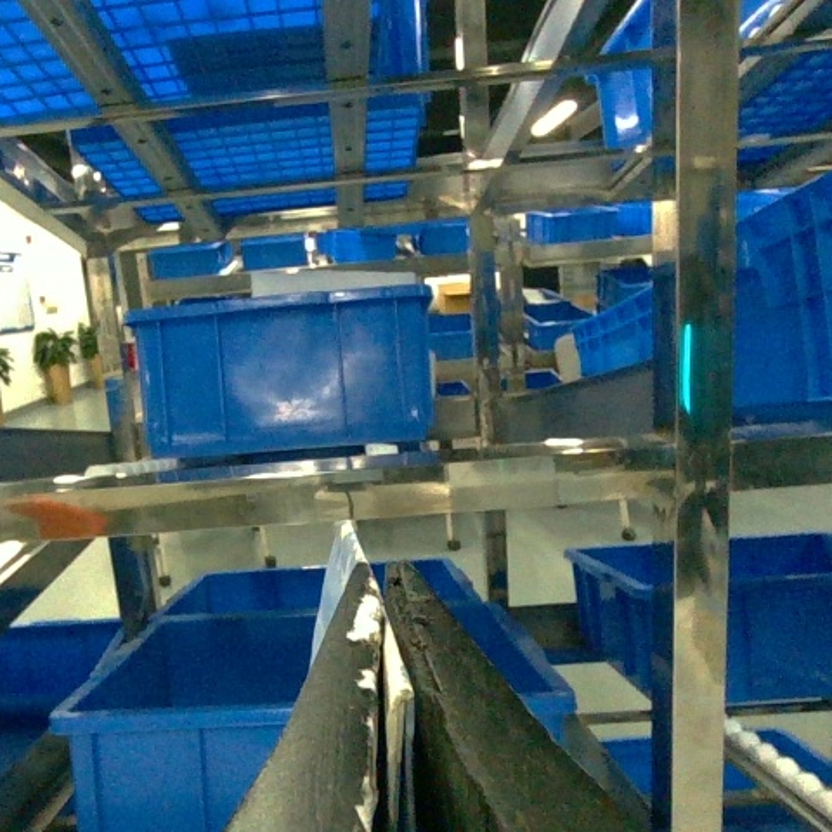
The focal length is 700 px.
| the blue plastic bin at (314, 368) actual length | 329 mm |
| the blue plastic bin at (314, 368) width, estimated | 173 mm |
| the blue plastic bin at (314, 368) distance from lens | 795 mm |
